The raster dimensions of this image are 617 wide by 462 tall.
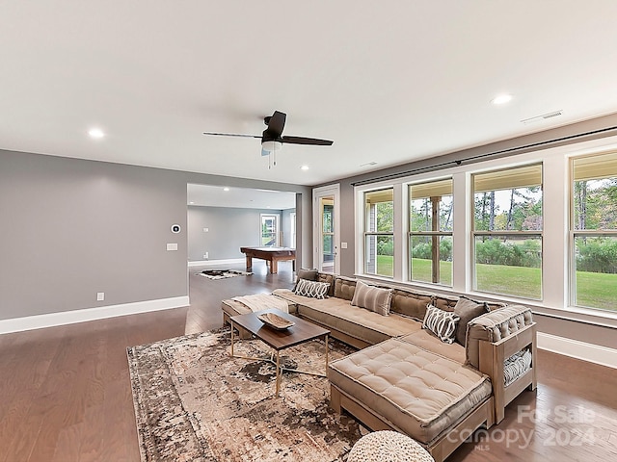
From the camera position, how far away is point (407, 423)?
5.23ft

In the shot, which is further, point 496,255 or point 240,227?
point 240,227

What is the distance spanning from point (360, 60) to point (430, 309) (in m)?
2.36

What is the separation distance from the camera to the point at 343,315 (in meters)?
3.39

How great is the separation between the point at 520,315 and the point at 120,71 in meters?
3.66

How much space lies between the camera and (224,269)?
1050 cm

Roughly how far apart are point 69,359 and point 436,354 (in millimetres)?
3773

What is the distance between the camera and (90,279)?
4617mm

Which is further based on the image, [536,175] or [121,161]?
[121,161]

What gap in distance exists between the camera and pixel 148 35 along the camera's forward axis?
171 cm

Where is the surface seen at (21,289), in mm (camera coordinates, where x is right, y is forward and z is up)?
(-4149, 4133, -844)

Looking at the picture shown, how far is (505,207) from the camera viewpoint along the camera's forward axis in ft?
12.9

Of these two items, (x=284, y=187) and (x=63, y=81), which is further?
(x=284, y=187)

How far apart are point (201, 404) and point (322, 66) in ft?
9.03

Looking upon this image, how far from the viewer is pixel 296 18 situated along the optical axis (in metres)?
1.61

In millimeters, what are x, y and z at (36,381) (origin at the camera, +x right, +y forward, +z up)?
(-2543, 2668, -1409)

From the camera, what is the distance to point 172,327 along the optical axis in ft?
13.7

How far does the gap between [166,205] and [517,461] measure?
18.4 ft

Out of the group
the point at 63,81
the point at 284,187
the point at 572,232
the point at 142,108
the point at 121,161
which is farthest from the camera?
the point at 284,187

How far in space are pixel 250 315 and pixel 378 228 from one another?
11.5 feet

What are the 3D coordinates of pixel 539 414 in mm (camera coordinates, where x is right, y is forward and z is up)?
(1740, 2152, -1384)

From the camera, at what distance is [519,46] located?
1.85 m

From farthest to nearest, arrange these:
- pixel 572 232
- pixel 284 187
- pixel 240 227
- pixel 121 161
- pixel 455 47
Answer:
pixel 240 227, pixel 284 187, pixel 121 161, pixel 572 232, pixel 455 47
